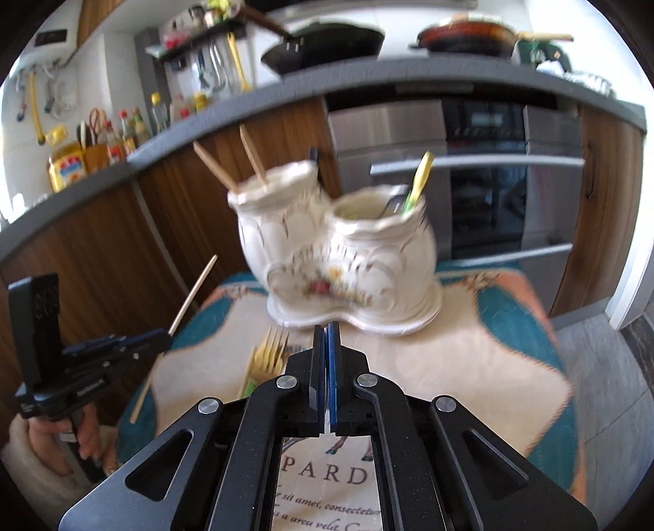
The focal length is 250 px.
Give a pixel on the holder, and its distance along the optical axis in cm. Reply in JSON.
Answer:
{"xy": [335, 253], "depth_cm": 19.1}

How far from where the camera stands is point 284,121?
1.247 feet

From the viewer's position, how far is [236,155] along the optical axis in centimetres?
42.0

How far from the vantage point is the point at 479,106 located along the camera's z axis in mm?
320

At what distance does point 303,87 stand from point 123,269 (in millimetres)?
513

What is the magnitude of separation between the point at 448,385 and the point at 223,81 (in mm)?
1126

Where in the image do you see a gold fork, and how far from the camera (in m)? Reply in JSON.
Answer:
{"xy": [268, 355], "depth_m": 0.240}

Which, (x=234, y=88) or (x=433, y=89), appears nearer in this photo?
(x=433, y=89)

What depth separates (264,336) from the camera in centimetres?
26.5

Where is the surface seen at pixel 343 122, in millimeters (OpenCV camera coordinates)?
(28, -250, 374)

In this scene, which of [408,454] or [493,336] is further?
[493,336]

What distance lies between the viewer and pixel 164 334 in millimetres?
186

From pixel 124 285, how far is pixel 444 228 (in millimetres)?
691

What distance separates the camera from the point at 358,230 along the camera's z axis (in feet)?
0.55

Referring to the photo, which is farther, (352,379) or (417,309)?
(417,309)

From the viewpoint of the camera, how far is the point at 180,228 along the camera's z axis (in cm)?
51.8

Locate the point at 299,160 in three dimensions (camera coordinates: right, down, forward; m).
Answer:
(-0.049, -0.196, 0.420)

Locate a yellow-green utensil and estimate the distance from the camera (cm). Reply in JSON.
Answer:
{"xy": [418, 180], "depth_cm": 16.4}

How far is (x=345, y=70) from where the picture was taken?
0.986 feet

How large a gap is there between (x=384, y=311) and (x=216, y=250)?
0.47 m

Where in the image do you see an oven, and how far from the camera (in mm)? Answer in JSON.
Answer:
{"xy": [482, 180], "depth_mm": 396}
